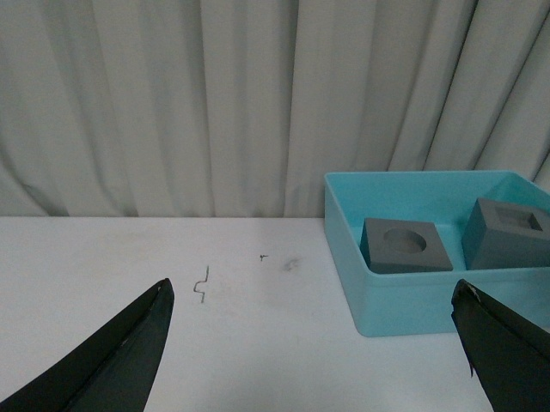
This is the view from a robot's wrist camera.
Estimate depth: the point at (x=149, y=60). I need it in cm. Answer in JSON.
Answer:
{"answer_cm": 44.6}
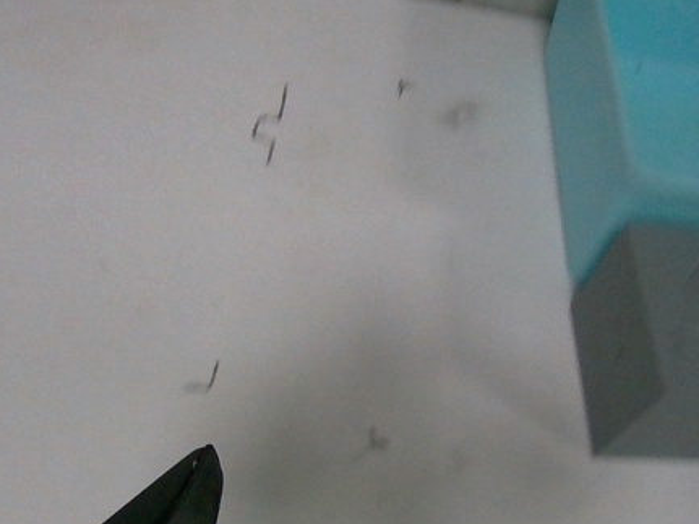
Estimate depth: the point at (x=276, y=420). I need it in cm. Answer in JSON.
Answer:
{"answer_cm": 32.5}
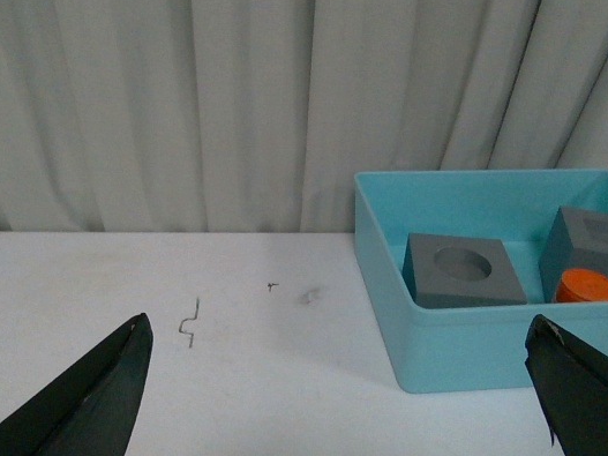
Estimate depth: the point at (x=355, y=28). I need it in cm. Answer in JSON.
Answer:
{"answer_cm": 45.0}
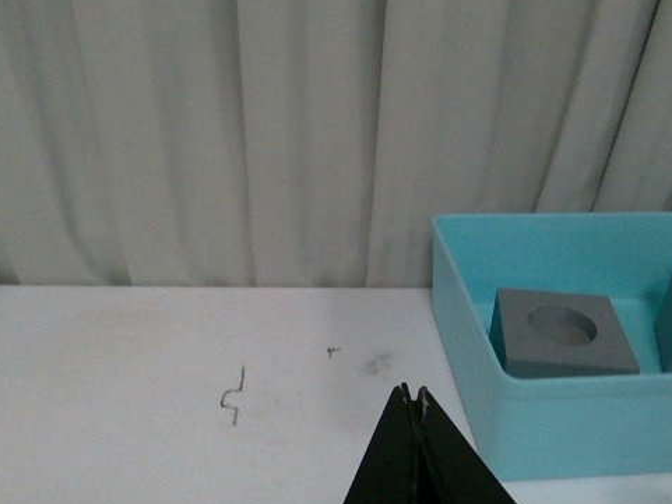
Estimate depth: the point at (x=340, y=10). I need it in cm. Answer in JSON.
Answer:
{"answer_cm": 45.4}
